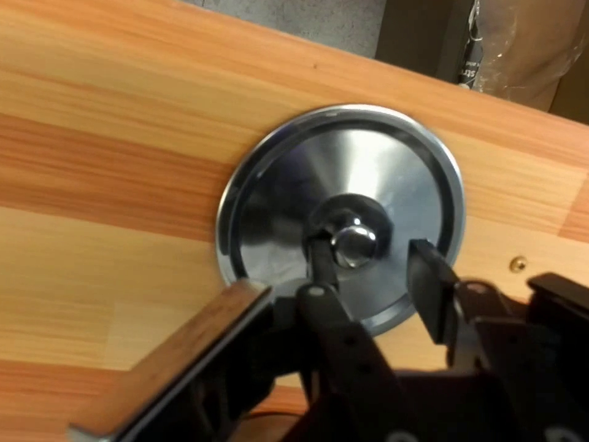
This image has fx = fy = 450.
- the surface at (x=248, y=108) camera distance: 6 in.
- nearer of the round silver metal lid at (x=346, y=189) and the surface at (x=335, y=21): The round silver metal lid at (x=346, y=189).
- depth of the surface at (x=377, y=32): 29 in.
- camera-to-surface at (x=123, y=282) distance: 7 in.
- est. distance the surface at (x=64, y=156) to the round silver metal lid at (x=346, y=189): 4 in.
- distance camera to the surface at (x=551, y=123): 7 in.
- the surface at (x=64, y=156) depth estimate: 6 in.
